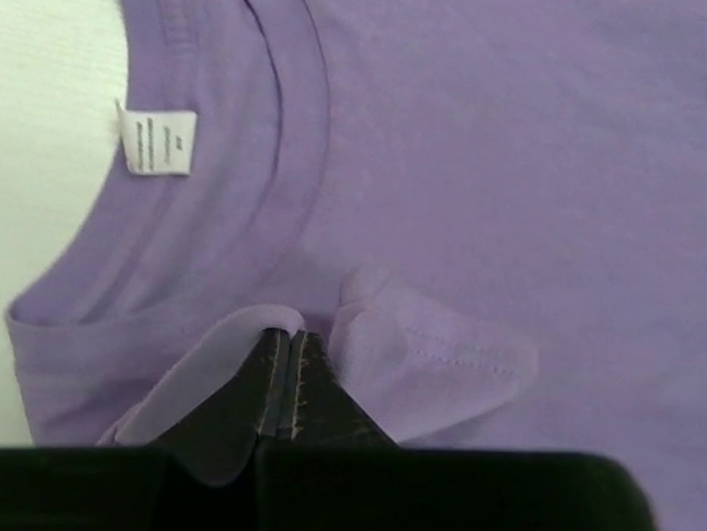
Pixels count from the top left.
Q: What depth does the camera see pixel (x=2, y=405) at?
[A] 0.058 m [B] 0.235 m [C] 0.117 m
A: B
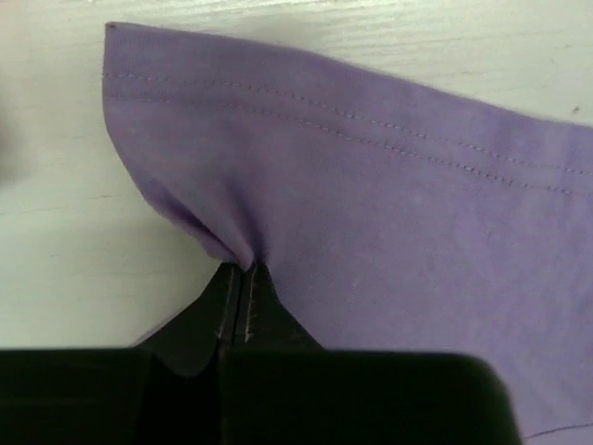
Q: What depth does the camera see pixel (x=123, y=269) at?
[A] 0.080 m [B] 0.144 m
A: B
